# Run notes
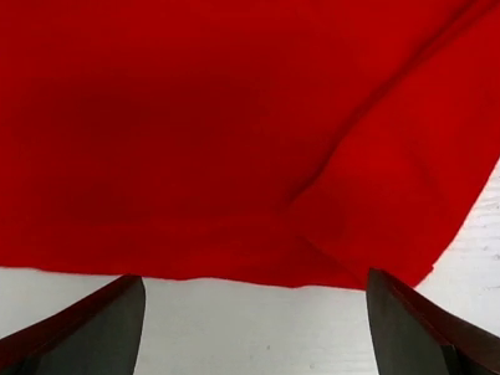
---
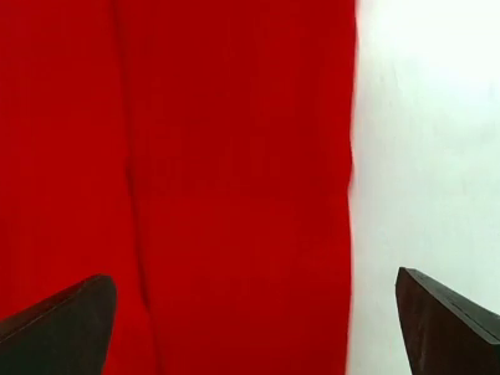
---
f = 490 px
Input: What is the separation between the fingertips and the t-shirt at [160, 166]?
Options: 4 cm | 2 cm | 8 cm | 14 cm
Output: 14 cm
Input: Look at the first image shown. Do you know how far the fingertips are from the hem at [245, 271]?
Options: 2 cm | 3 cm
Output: 3 cm
